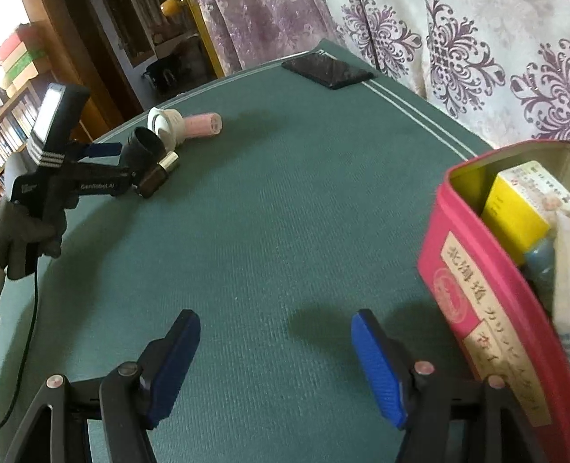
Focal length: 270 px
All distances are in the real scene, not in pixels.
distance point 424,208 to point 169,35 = 148 inches.
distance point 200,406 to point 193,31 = 146 inches.
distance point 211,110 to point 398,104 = 10 inches.
